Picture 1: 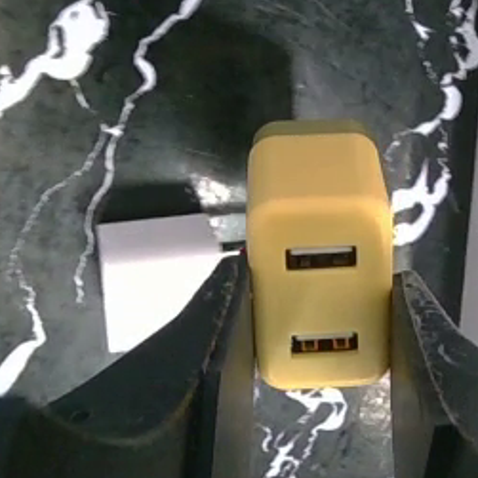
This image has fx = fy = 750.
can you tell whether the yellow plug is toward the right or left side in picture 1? right
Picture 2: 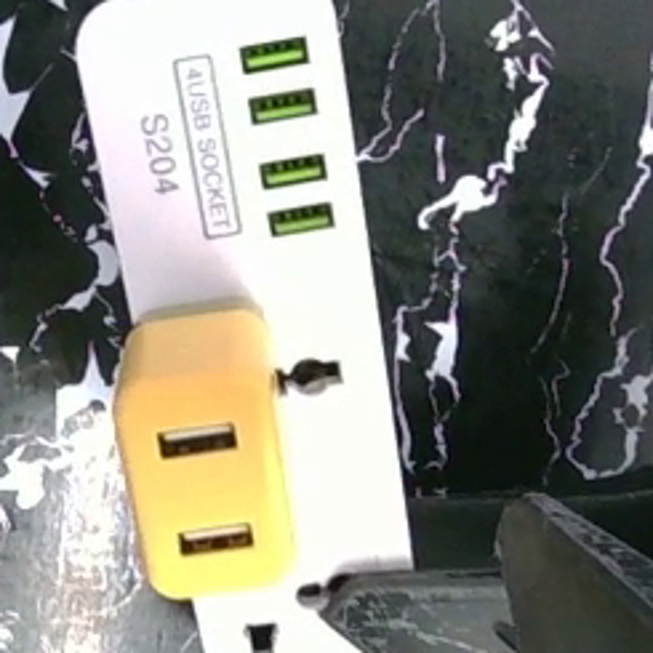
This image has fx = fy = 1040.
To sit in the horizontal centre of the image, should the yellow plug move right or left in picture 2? right
